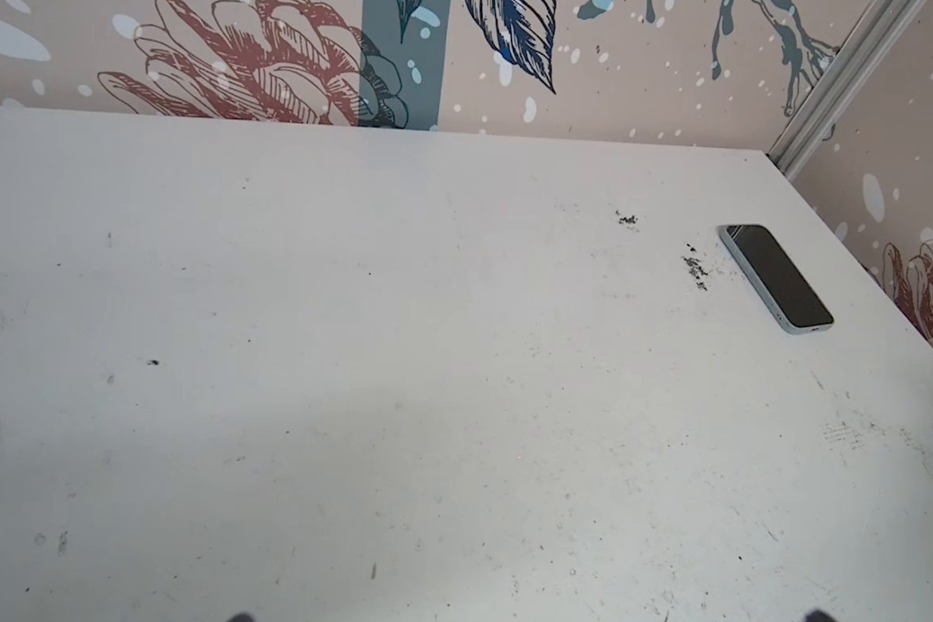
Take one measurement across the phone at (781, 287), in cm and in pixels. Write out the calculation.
Actual size ≈ 14.8 cm
Opposite edges: (735, 225), (814, 331)
Size in pixels = √((814 - 735)² + (331 - 225)²) = 132 px
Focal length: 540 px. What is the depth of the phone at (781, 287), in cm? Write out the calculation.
Depth = focal length · actual size / size in pixels = 540 · 14.8 / 132 = 60.5 cm
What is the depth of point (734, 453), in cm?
45.3
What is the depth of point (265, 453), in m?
0.338
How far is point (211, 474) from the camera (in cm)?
32.1
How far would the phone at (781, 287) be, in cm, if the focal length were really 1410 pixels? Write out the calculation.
Depth = focal length · actual size / size in pixels = 1410 · 14.8 / 132 = 158.1 cm
